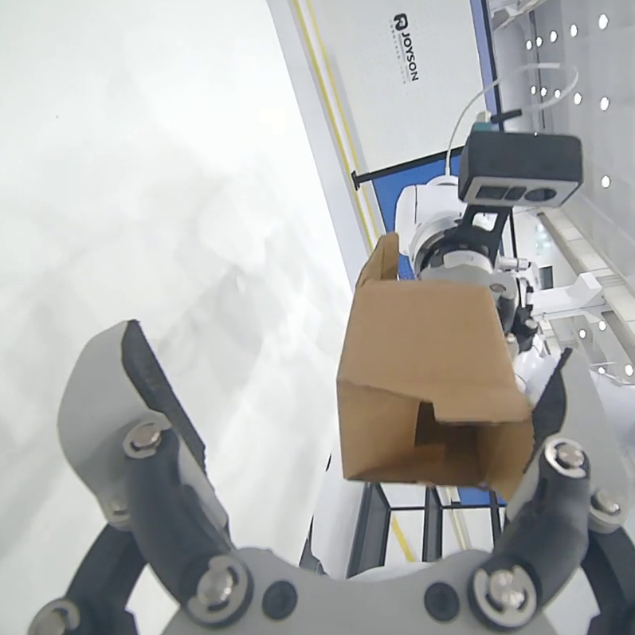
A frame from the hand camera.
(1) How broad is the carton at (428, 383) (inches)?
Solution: Roughly 3.1 in
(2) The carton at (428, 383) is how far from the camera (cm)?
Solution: Roughly 16.3 cm
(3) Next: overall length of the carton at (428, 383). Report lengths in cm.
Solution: Roughly 11.3 cm
